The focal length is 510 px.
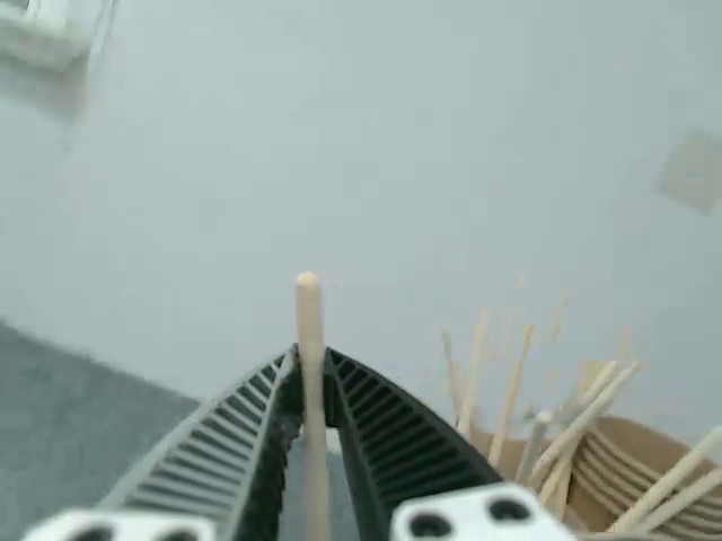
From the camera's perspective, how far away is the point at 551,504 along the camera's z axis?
0.279m

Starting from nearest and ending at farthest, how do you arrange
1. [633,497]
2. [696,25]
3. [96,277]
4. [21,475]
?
[633,497] < [21,475] < [696,25] < [96,277]

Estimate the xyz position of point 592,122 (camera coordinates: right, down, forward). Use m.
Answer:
(0.203, -0.131, 0.445)

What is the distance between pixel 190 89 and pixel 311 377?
410mm

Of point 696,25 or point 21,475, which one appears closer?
point 21,475

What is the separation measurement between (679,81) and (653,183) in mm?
86

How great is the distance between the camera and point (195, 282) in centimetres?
50.0

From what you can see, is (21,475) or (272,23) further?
(272,23)

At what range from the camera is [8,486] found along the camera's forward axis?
332mm

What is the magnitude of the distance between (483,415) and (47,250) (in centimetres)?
46.0

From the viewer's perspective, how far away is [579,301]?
475 millimetres

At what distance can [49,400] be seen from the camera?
0.438 metres

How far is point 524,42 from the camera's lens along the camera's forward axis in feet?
1.431

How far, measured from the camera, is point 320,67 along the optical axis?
0.451 m

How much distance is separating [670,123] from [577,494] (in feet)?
1.088

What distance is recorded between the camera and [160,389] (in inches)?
20.33

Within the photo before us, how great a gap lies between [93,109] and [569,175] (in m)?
0.438

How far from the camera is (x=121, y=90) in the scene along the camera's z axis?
466 millimetres

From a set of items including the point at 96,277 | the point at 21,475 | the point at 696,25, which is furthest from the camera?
the point at 96,277

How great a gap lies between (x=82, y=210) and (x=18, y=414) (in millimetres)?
194

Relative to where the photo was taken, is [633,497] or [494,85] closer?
[633,497]

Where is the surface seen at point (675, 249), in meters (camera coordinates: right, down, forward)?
(0.284, -0.021, 0.460)

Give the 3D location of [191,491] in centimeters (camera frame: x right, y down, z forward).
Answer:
(-2.6, 3.4, 8.0)
